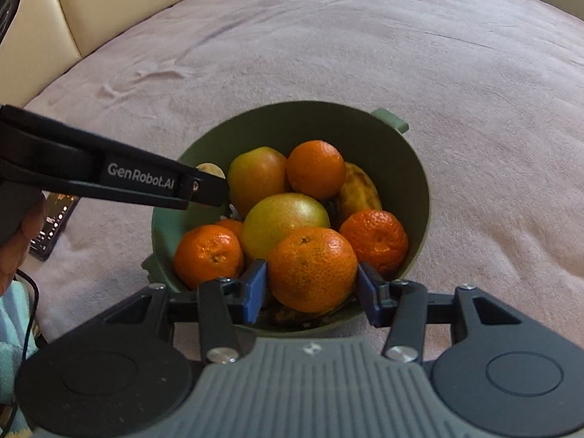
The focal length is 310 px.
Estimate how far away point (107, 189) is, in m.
0.080
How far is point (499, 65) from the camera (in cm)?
44.7
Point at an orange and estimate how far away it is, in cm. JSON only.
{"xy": [311, 265], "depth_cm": 12.6}
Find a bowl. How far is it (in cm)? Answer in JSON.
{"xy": [368, 140], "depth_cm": 25.2}
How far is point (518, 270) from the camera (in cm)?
22.2
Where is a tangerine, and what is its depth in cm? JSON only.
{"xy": [210, 252], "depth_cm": 18.4}
